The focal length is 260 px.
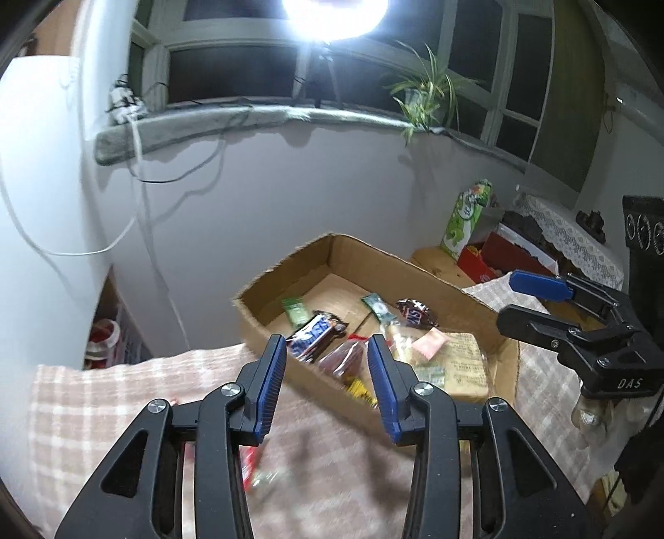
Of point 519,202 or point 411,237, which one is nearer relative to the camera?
point 411,237

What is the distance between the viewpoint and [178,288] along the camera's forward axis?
1.995 ft

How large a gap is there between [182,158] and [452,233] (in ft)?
2.988

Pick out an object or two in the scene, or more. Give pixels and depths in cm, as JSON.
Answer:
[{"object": "red-wrapped snack", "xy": [248, 460], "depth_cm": 15.0}, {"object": "green juice carton", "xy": [467, 219], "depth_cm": 80.9}, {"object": "open cardboard box", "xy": [366, 259], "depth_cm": 31.1}]

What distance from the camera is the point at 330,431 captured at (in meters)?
0.191

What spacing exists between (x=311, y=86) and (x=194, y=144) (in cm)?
30.8

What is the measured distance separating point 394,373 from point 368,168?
2.037ft

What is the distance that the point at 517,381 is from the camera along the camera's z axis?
0.557 ft

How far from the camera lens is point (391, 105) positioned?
1.225 metres

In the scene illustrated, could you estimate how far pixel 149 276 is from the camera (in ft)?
1.805

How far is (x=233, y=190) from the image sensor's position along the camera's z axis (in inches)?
20.53

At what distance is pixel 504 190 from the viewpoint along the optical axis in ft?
2.972

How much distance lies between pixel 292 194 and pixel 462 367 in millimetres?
517

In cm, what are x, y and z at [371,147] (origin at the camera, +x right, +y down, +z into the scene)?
(11.2, -32.6, 58.1)

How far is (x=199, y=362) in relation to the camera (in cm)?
22.1

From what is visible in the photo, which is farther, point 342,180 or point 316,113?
point 342,180

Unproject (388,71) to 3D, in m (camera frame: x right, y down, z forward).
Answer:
(0.345, -1.161, 1.068)

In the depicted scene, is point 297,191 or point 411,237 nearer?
point 297,191
